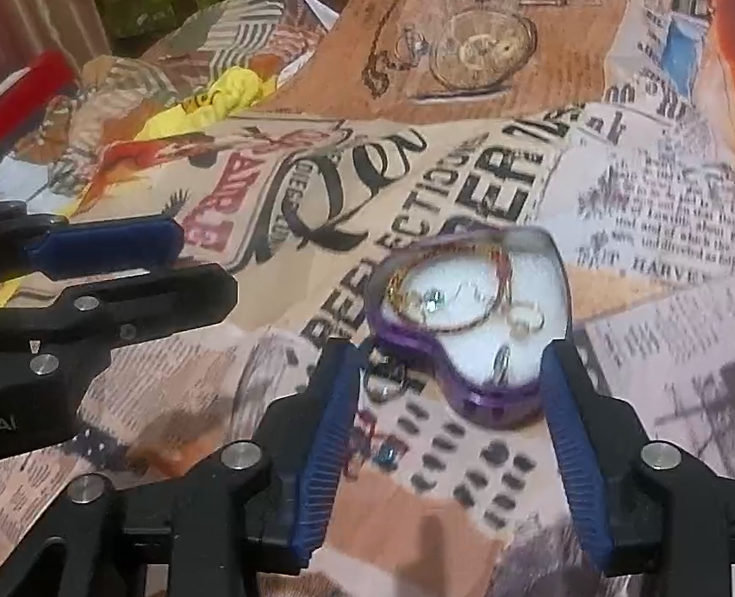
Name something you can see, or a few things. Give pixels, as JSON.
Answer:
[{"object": "gold ring", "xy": [529, 319]}]

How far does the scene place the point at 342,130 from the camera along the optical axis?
54.9 centimetres

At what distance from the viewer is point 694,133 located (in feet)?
1.26

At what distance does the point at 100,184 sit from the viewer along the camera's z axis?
17.31 inches

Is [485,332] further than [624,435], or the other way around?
[485,332]

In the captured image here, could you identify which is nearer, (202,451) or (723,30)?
(202,451)

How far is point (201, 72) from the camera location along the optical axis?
3.231 feet

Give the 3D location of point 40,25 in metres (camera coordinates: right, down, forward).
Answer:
(-1.181, -0.874, 1.418)

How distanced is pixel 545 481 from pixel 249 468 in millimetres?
162

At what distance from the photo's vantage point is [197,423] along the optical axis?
0.810 feet

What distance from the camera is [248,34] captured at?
103.5cm

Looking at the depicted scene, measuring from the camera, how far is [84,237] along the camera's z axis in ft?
0.54

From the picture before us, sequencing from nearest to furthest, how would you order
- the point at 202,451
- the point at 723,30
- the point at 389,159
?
the point at 202,451 < the point at 389,159 < the point at 723,30

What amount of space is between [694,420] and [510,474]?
0.09 meters

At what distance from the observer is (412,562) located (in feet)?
0.61

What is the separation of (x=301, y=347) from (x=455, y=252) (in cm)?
9.4

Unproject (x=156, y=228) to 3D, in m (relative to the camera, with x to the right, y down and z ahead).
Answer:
(-0.077, -0.023, 0.181)

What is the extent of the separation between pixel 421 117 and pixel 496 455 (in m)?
0.41
